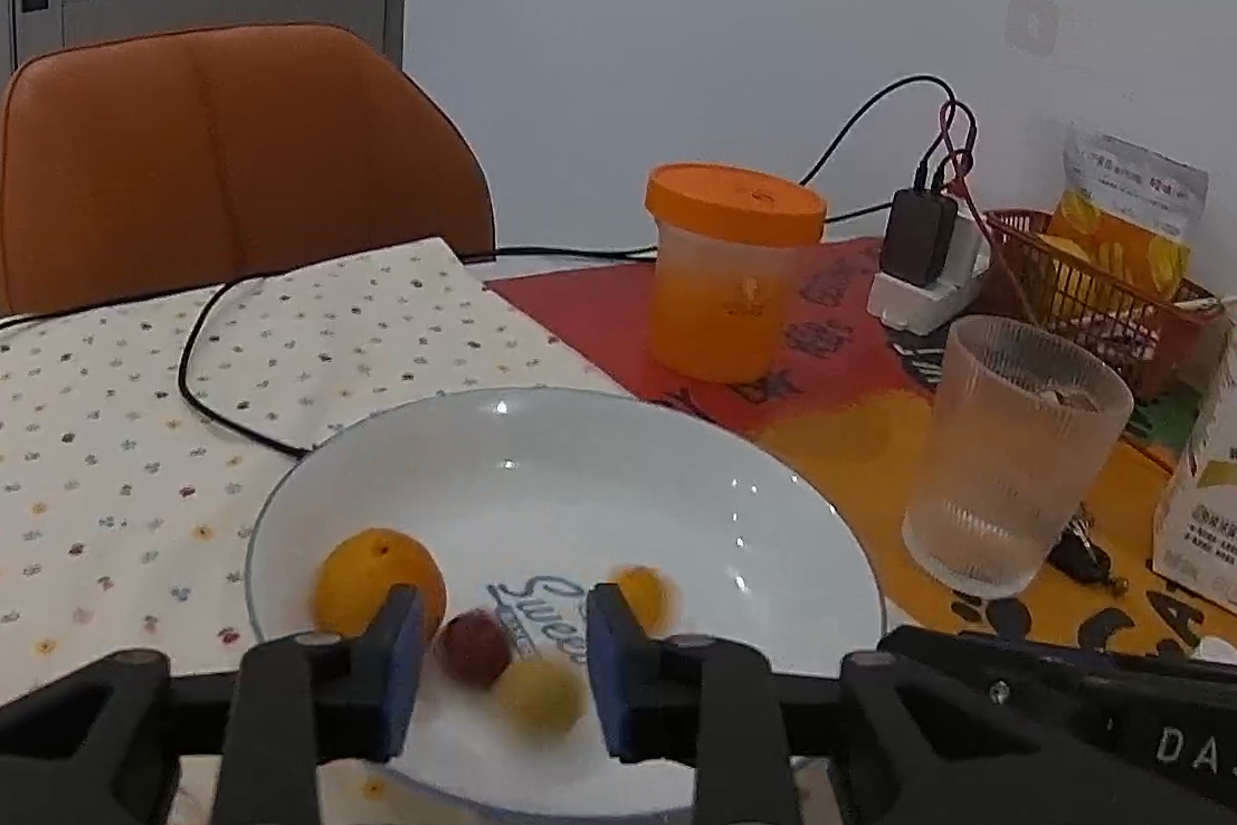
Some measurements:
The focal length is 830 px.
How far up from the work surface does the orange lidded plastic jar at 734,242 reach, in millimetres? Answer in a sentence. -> Its top is 102 mm up.
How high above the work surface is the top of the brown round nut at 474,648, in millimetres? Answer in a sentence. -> Its top is 26 mm up.
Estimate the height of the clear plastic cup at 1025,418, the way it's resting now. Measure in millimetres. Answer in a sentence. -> I'd say 96 mm.
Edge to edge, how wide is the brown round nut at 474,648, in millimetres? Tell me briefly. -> About 22 mm across.
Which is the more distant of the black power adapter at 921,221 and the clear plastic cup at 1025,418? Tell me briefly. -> Looks like the black power adapter.
